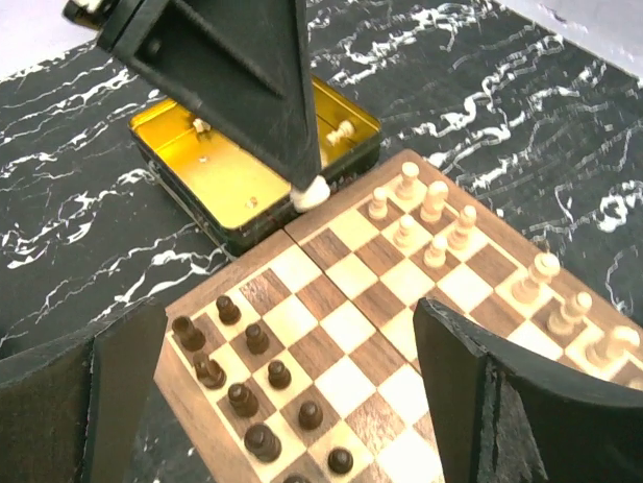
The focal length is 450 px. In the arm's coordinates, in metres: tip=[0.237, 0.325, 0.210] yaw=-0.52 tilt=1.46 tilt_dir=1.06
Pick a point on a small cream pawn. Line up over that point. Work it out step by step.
Small cream pawn: at (565, 317)
Where the gripper would land: (315, 425)
Gap right in the picture ≈ 0.169 m
Gap up in the picture ≈ 0.062 m
Picture right, in the arm's axes = (cos(yaw), sin(yaw)) = (cos(-0.52), sin(-0.52)) = (0.868, -0.497)
Picture up, in the arm's axes = (-sin(yaw), cos(yaw)) = (0.497, 0.868)
Move = gap right × picture right + gap up × picture up = 0.169 × (0.868, -0.497) + 0.062 × (0.497, 0.868) = (0.178, -0.030) m
Goal = tip + move = (0.237, 0.325) + (0.178, -0.030) = (0.415, 0.295) m
Length of the move = √(0.178² + (-0.030)²) = 0.181 m
Lined up before the move (within 0.02 m)? 0.181 ≥ 0.02, so no
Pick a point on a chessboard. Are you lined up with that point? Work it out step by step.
Chessboard: at (289, 380)
Where the gripper would land: (315, 425)
Gap right in the picture ≈ -0.017 m
Gap up in the picture ≈ 0.030 m
Picture right, in the arm's axes = (cos(yaw), sin(yaw)) = (cos(-0.52), sin(-0.52)) = (0.868, -0.497)
Picture up, in the arm's axes = (-sin(yaw), cos(yaw)) = (0.497, 0.868)
Move = gap right × picture right + gap up × picture up = -0.017 × (0.868, -0.497) + 0.030 × (0.497, 0.868) = (0.000, 0.034) m
Goal = tip + move = (0.237, 0.325) + (0.000, 0.034) = (0.237, 0.359) m
Length of the move = √(0.000² + 0.034²) = 0.034 m
Lined up (within 0.02 m)? 0.034 ≥ 0.02, so no
